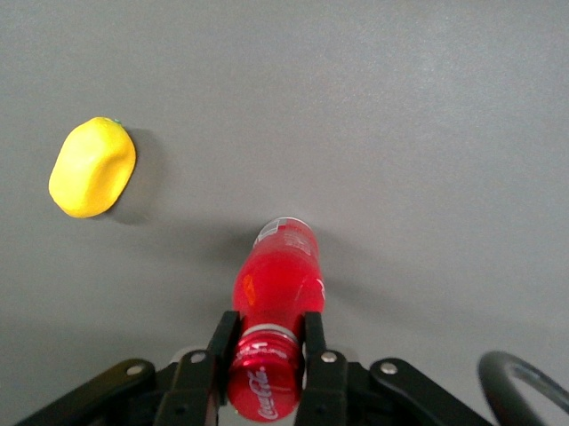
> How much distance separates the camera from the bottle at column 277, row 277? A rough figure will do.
0.16 m
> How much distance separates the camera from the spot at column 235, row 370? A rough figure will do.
0.11 m
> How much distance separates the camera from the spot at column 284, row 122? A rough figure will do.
0.28 m
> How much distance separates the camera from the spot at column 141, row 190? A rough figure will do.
0.29 m
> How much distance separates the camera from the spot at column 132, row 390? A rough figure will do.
0.10 m
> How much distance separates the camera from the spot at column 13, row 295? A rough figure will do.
0.32 m
